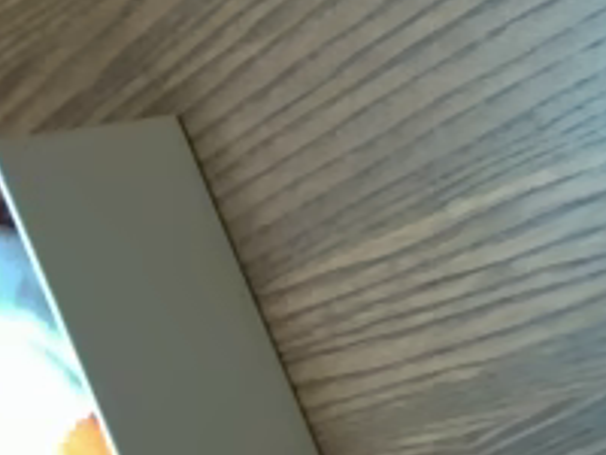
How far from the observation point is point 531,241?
0.31m

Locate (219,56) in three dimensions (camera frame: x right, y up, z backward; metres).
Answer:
(-0.029, 0.062, -0.355)

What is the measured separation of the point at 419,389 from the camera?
0.34m

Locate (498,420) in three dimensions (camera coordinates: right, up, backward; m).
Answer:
(0.066, -0.064, -0.328)

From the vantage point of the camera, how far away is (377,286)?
1.119 ft

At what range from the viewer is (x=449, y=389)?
33.5 cm

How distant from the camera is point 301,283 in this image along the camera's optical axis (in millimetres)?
355

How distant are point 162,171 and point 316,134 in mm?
55

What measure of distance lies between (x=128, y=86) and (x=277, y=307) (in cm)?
10.0

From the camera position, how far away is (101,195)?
32.0cm

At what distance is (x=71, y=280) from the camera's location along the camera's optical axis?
0.30 metres

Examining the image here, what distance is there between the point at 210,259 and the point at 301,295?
0.03m

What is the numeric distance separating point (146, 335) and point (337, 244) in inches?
2.83

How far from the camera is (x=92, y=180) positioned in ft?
1.05

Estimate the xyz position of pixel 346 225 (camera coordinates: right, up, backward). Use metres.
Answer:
(0.016, 0.001, -0.342)

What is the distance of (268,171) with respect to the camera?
13.93 inches
